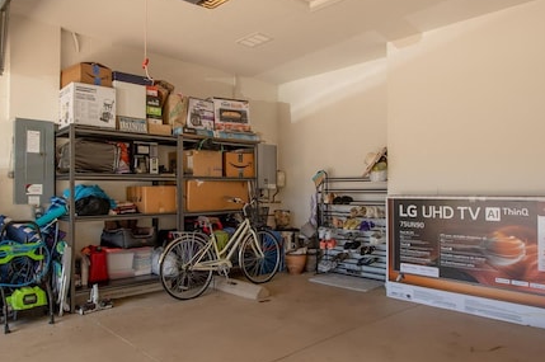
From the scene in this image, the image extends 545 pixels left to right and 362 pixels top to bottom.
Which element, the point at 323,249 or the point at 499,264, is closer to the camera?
the point at 499,264

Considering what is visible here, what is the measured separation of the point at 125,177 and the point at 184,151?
0.99 meters

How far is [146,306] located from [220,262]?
0.91 m

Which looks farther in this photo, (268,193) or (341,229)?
(268,193)

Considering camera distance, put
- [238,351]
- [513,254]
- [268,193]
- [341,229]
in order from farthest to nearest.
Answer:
[268,193] > [341,229] > [513,254] > [238,351]

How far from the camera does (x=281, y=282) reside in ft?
17.6

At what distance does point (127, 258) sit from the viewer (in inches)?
184

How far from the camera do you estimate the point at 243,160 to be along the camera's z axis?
571cm

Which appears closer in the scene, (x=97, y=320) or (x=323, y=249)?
(x=97, y=320)

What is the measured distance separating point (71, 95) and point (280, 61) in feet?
9.20

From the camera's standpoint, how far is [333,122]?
6.21 meters

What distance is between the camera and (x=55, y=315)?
13.1 ft

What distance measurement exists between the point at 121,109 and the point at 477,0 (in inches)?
148

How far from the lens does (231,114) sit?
562 cm

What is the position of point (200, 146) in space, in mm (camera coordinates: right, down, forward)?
(-941, -453, 5322)

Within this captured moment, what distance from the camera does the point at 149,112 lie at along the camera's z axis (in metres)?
4.77

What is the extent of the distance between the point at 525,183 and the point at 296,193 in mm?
3415

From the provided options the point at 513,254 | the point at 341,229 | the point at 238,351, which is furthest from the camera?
the point at 341,229

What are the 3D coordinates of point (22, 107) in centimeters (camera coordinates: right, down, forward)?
(-256, -76, 413)

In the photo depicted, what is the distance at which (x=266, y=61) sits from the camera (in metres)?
5.71

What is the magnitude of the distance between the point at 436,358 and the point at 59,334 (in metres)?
2.96

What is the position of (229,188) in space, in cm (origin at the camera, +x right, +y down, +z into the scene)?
(-58, 9, 549)

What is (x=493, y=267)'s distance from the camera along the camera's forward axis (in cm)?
394
